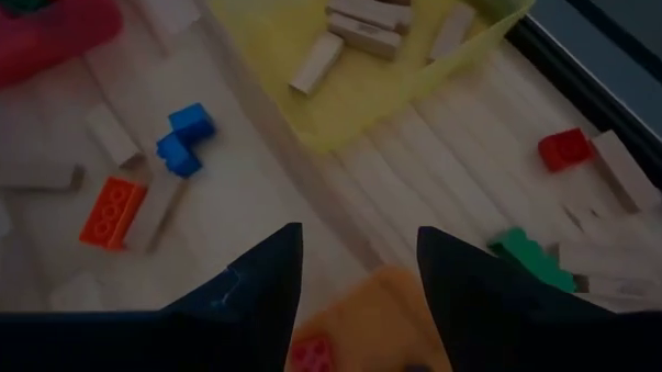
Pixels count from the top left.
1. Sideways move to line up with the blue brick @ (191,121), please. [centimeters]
left by 14 centimeters
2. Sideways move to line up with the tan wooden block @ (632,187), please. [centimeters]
right by 26 centimeters
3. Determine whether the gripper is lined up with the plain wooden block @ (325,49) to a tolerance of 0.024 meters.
nope
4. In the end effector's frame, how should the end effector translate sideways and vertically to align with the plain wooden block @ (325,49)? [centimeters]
left by 2 centimeters, up by 5 centimeters
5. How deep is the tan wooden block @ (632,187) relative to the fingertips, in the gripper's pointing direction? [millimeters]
199 millimeters
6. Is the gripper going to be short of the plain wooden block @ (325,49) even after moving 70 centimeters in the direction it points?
nope
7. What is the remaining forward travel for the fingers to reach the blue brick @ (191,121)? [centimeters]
23 centimeters
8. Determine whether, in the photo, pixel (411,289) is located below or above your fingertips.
below
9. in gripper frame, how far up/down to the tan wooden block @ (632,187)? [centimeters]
down by 7 centimeters
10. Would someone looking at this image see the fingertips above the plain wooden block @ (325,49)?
nope
